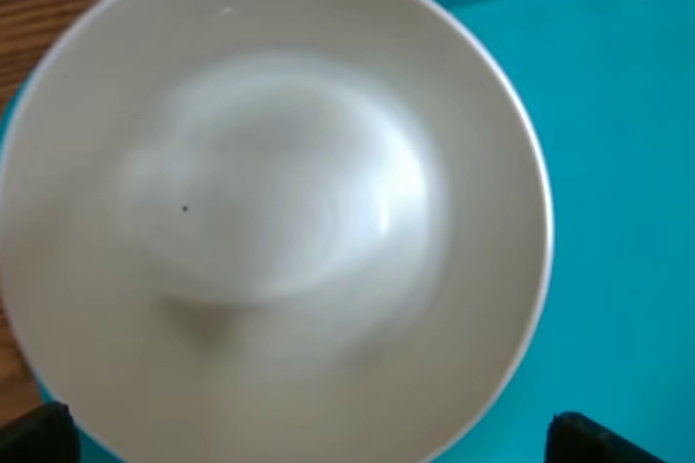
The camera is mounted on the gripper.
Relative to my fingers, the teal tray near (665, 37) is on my right.
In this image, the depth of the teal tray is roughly fifteen centimetres.
